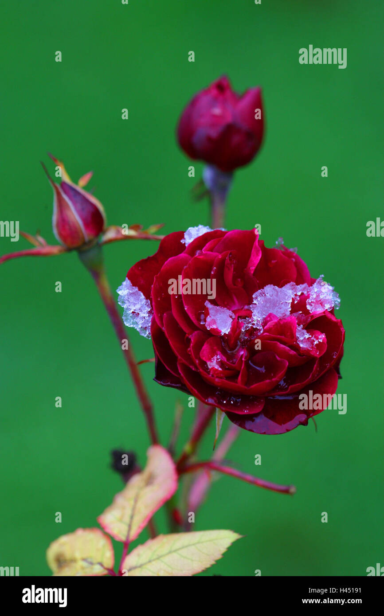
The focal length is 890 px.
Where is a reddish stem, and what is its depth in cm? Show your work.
Pixel: (238, 476)
Endpoints: (185, 466), (295, 491)
Span in the image = √((295 - 185)² + (491 - 466)²) = 113 px
Real span ≈ 2.9 cm
Distance = focal length × real span / span in the image = 890 × 2.9 / 113 = 22.8 cm
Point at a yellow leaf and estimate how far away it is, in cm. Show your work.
Pixel: (178, 554)
Endpoints: (122, 567), (239, 538)
Span in the image = √((239 - 122)² + (567 - 538)²) = 121 px
Real span ≈ 2.9 cm
Distance = focal length × real span / span in the image = 890 × 2.9 / 121 = 21.3 cm
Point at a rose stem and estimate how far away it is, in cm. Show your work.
Pixel: (119, 329)
Endpoints: (90, 250), (156, 442)
Span in the image = √((156 - 90)² + (442 - 250)²) = 203 px
Real span ≈ 5.3 cm
Distance = focal length × real span / span in the image = 890 × 5.3 / 203 = 23.2 cm
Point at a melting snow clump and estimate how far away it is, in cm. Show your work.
Pixel: (135, 308)
Endpoints: (124, 281), (148, 337)
Span in the image = √((148 - 124)² + (337 - 281)²) = 61 px
Real span ≈ 1.4 cm
Distance = focal length × real span / span in the image = 890 × 1.4 / 61 = 20.4 cm
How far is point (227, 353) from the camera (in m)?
0.200
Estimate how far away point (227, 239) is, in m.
0.200
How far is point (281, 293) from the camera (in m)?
0.197
